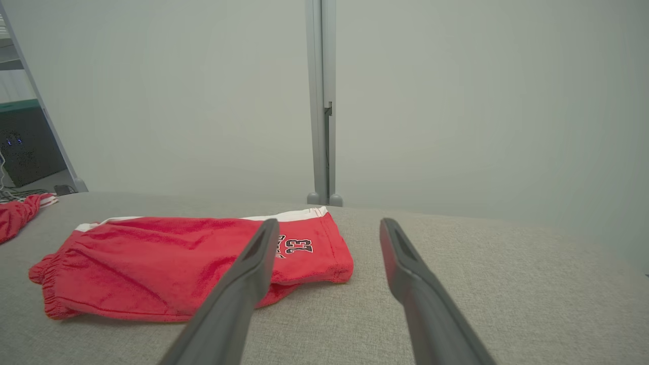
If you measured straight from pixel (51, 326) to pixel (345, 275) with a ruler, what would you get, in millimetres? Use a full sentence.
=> The direct distance between pixel (51, 326) and pixel (345, 275) works out to 273mm.
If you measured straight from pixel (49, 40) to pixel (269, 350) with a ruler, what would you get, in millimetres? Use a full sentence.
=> The direct distance between pixel (49, 40) and pixel (269, 350) works out to 1116mm.
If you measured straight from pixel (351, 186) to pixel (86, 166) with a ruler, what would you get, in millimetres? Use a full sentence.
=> The direct distance between pixel (351, 186) and pixel (86, 166) works out to 989mm.
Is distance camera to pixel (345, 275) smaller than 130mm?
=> no
